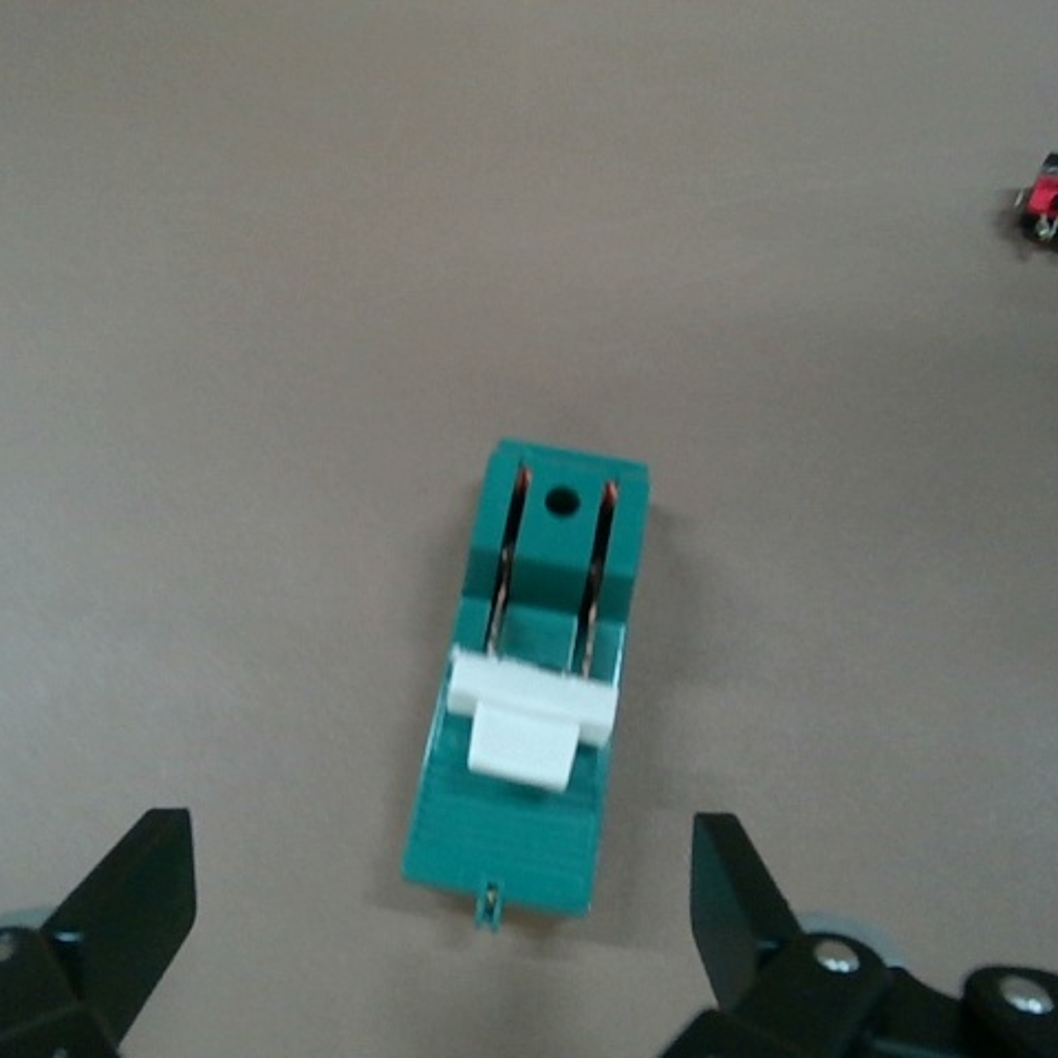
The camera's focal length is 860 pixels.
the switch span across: 1.5 inches.
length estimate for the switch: 4.4 inches.
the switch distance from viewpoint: 8.0 inches.
